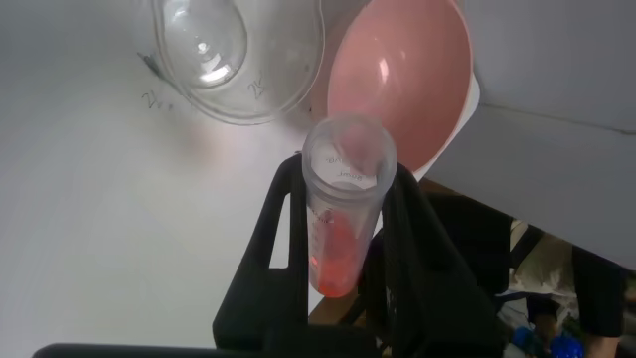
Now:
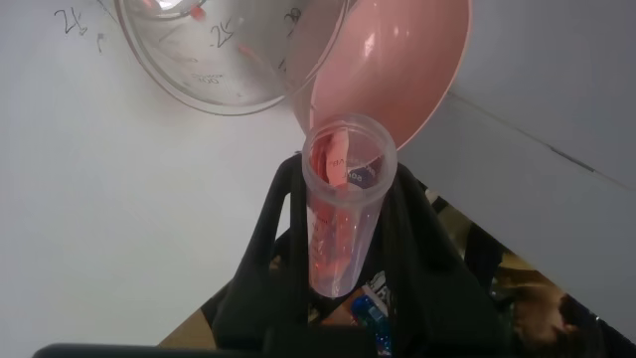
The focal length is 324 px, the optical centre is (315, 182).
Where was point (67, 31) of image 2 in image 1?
[150, 106]
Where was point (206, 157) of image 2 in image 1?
[261, 193]
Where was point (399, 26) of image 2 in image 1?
[405, 50]
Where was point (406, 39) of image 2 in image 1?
[416, 60]
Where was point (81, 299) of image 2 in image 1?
[175, 331]
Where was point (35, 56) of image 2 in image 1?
[132, 127]
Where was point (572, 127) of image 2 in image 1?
[628, 100]
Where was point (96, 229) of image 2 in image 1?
[181, 262]
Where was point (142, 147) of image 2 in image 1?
[209, 188]
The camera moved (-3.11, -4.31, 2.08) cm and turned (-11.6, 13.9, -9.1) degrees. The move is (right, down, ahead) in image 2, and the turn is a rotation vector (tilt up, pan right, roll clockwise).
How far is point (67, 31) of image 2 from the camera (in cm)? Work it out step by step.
Match in image 1: (150, 106)
Lens distortion: small
Corrected for the turn = (150, 106) rotated by (11.6, -13.9, 9.1) degrees = (38, -30)
Shift in y = -30 − 31 = -61 px
Pixels from centre = -30 − 182 = -212 px
Depth = (focal length × move down − pixels from centre × move ahead) / shift = (324 × (-4.31) − (-212) × 2.08) / (-61) = (-1396.44 − (-440.96)) / (-61) = -955.48 / (-61) = 15.7 cm
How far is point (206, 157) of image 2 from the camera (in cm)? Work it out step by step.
Match in image 1: (261, 193)
Lens distortion: small
Corrected for the turn = (261, 193) rotated by (11.6, -13.9, 9.1) degrees = (178, 109)
Shift in y = 109 − 157 = -48 px
Pixels from centre = 109 − 182 = -73 px
Depth = (focal length × move down − pixels from centre × move ahead) / shift = (324 × (-4.31) − (-73) × 2.08) / (-48) = (-1396.44 − (-151.84)) / (-48) = -1244.6 / (-48) = 25.9 cm
